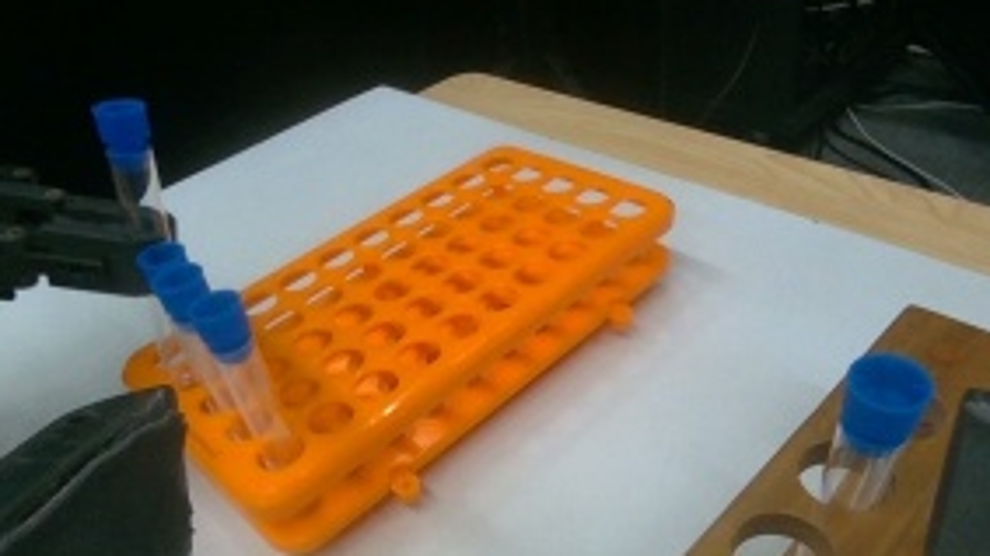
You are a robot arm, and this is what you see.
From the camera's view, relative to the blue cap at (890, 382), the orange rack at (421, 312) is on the left.
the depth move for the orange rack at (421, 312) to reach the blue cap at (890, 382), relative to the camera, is closer
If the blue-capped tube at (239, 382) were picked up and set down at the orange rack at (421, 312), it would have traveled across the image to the right.
